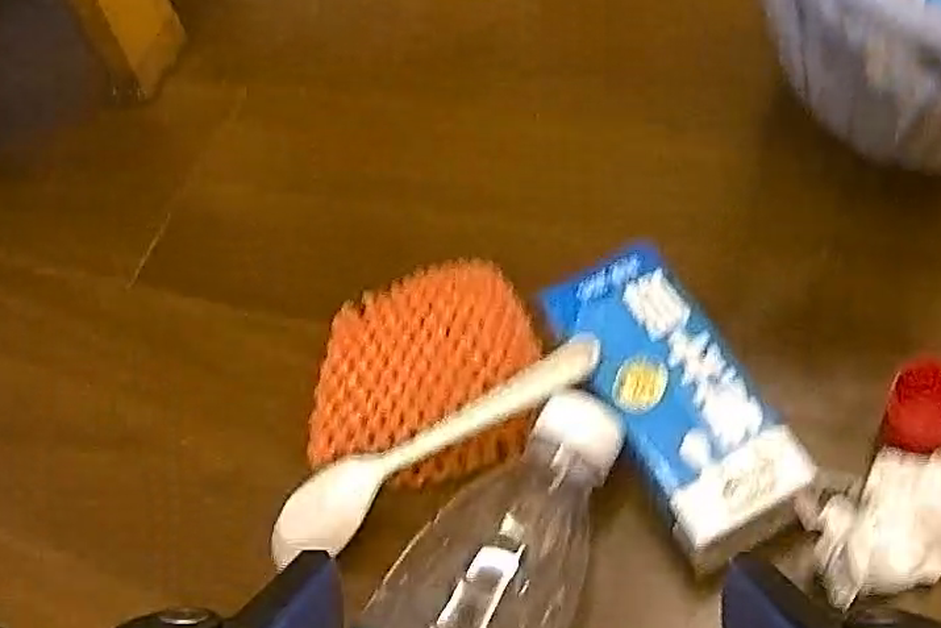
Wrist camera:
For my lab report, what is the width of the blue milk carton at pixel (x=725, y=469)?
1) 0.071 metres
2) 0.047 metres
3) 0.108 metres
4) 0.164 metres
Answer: 2) 0.047 metres
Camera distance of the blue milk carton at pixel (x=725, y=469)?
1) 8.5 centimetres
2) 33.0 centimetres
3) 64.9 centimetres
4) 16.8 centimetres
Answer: 2) 33.0 centimetres
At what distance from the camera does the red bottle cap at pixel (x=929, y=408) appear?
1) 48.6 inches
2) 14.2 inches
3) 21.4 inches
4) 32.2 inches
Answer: 2) 14.2 inches
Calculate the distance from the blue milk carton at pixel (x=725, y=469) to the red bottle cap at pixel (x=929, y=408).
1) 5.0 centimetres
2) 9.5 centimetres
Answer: 2) 9.5 centimetres
